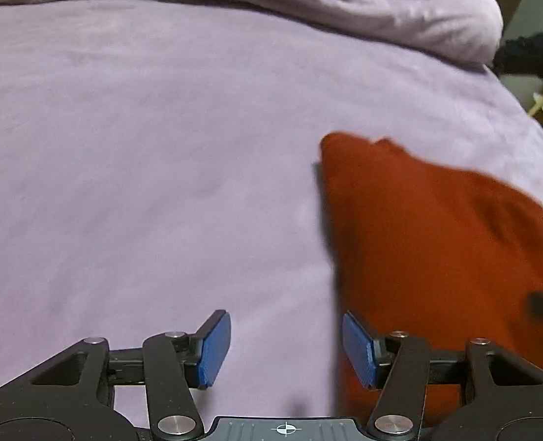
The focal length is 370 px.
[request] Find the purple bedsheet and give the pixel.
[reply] 111,151
